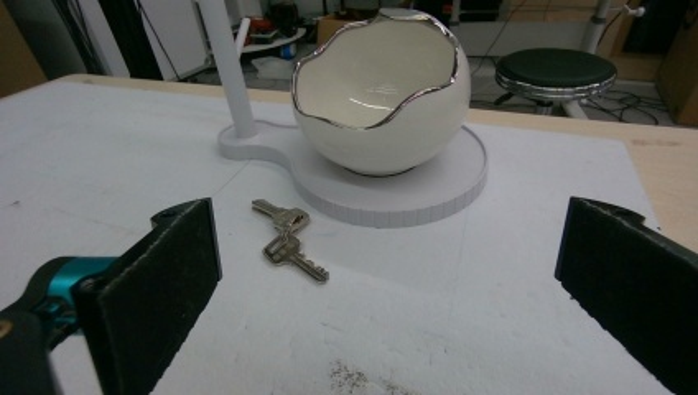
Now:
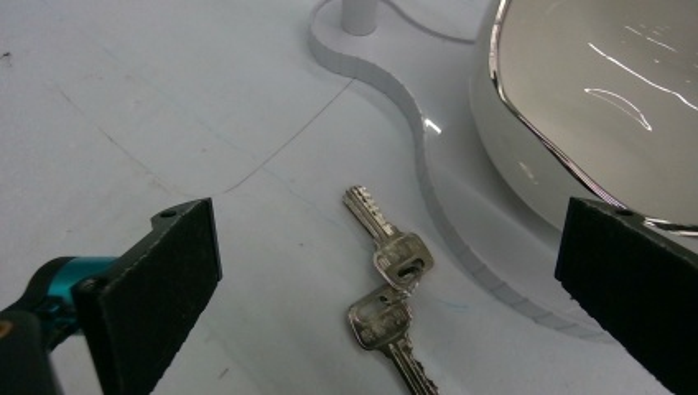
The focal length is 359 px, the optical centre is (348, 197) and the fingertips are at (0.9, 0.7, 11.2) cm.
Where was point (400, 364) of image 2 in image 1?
[298, 263]
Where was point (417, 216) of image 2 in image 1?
[297, 204]
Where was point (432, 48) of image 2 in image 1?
[292, 133]
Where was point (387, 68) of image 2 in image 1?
[266, 144]
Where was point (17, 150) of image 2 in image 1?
[28, 243]
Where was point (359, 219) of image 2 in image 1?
[262, 211]
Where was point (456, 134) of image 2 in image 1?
[310, 159]
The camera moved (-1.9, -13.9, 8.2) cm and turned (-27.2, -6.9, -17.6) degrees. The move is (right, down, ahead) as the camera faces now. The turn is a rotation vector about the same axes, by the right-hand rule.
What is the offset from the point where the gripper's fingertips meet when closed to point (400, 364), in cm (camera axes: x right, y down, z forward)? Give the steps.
In image 1: (298, 263)
Lens distortion: small
Without the rotation = (298, 263) rotated by (27.2, 6.9, 17.6) degrees = (350, 79)
Shift in y = 79 - 364 = -285 px
Pixels from centre = 79 - 197 = -118 px
Depth = (focal length * move down - pixels from centre * move ahead) / shift = (359 * (-13.9) - (-118) * 8.2) / (-285) = (-4990.1 - (-967.6)) / (-285) = -4022.5 / (-285) = 14.1 cm
Right of the camera = (x - centre x) * depth / focal length = (400 - 348) * 14.1 / 359 = 2.0 cm
Down from the camera = (y - centre y) * depth / focal length = (364 - 197) * 14.1 / 359 = 6.6 cm
Offset = (right, down, depth) - fingertips = (2.0, 6.6, 14.1) - (0.9, 0.7, 11.2) = (1.1, 5.9, 2.9) cm
Would closing now pinch that exact spot? no
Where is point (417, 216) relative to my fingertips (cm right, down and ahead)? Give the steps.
In image 1: (297, 204)
Lens distortion: small
Without the rotation = (297, 204) rotated by (27.2, 6.9, 17.6) degrees = (366, 13)
Shift in y = 13 - 216 = -203 px
Pixels from centre = 13 - 197 = -184 px
Depth = (focal length * move down - pixels from centre * move ahead) / shift = (359 * (-13.9) - (-184) * 8.2) / (-203) = (-4990.1 - (-1508.8)) / (-203) = -3481.3 / (-203) = 17.1 cm
Right of the camera = (x - centre x) * depth / focal length = (417 - 348) * 17.1 / 359 = 3.3 cm
Down from the camera = (y - centre y) * depth / focal length = (216 - 197) * 17.1 / 359 = 0.9 cm
Offset = (right, down, depth) - fingertips = (3.3, 0.9, 17.1) - (0.9, 0.7, 11.2) = (2.4, 0.2, 5.9) cm
Would closing now pinch that exact spot? no
